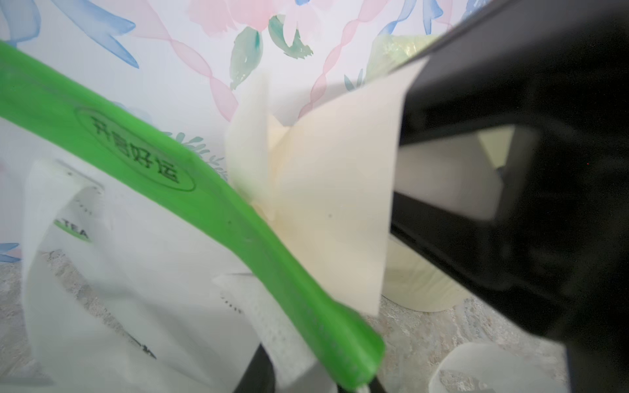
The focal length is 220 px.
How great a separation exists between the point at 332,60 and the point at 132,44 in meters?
0.314

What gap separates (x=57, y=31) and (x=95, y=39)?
3.3cm

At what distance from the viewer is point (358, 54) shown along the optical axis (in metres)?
0.441

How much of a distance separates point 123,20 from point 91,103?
0.326m

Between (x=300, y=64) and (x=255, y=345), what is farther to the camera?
(x=300, y=64)

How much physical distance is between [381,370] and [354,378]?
0.297 m

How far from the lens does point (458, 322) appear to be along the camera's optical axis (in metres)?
0.340

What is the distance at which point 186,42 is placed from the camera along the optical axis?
0.312 meters

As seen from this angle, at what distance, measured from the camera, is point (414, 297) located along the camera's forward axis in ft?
1.069

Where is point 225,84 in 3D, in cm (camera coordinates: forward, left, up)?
(36.5, 13.9, 18.0)

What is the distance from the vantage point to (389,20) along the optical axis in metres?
0.427

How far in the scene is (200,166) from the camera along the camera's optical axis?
0.205ft

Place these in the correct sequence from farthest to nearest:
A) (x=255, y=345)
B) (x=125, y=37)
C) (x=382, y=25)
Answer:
(x=382, y=25) → (x=125, y=37) → (x=255, y=345)

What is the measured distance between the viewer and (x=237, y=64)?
35.5cm

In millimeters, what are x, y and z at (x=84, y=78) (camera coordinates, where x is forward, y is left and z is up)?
(286, 293, 149)

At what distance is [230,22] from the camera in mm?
321

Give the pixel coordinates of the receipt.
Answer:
[333, 204]

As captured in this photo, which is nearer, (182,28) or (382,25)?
(182,28)
